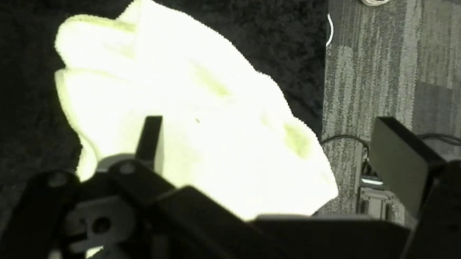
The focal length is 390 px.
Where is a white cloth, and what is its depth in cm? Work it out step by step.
Position in the image: (152, 64)
Opposite edges: (55, 74), (316, 137)
Size in the image = sqrt((316 - 55)**2 + (137 - 74)**2) = 268 px
Real size ~ 15.6 cm
Depth = focal length * real size / size in the image = 390 * 15.6 / 268 = 22.7 cm
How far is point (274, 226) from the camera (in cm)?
8.8
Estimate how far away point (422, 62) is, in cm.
133.1
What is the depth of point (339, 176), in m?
1.220
